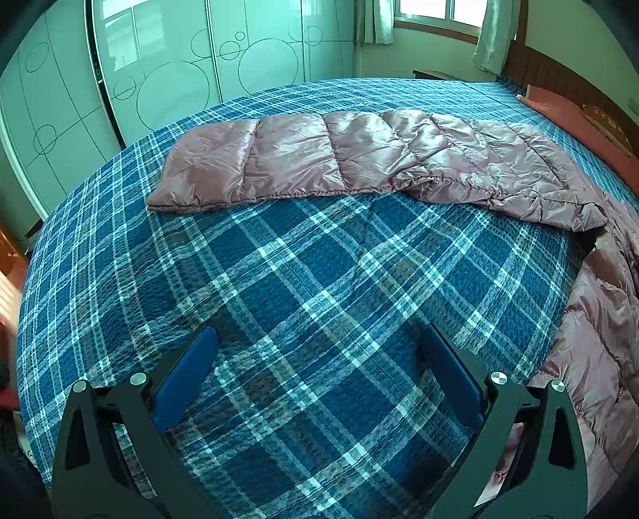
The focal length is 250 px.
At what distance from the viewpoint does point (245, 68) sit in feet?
4.27

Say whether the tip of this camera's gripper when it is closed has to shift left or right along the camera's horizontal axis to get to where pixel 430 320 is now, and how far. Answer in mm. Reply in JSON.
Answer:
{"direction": "right", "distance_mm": 52}

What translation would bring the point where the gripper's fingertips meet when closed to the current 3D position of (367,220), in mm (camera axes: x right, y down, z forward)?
(28, -57, 10)

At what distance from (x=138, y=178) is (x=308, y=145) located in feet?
0.57

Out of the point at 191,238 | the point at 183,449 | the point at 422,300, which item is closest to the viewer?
the point at 183,449

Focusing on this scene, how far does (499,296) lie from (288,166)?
0.15 m

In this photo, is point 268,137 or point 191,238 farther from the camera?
point 268,137

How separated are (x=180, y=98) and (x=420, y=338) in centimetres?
180.2

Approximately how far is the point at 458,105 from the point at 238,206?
485 millimetres

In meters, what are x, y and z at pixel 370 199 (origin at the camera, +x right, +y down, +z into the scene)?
(0.032, -0.037, 0.150)

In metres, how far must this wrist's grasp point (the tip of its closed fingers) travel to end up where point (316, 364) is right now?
0.04

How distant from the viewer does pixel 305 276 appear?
0.391 ft

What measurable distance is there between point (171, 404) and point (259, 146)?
6.34 inches

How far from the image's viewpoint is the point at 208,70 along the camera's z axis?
3.781 feet

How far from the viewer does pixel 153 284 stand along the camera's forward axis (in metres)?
0.12

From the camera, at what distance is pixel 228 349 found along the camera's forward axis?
0.10 m

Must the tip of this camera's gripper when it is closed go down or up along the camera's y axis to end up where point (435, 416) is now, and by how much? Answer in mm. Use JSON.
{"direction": "down", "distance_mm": 31}

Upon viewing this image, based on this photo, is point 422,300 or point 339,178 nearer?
point 422,300

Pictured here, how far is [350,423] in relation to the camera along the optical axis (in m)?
0.08

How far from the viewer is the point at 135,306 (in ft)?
0.35

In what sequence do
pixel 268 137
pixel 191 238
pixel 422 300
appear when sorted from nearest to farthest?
pixel 422 300 → pixel 191 238 → pixel 268 137

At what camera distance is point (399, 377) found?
0.298 feet

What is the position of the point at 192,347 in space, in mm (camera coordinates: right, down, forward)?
(-49, 34, 82)

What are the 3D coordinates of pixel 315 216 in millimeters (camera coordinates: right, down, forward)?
(-3, -25, 142)

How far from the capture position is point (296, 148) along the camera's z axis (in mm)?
159

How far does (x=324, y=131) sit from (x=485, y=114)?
45.0 cm

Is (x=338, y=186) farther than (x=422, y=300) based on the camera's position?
Yes
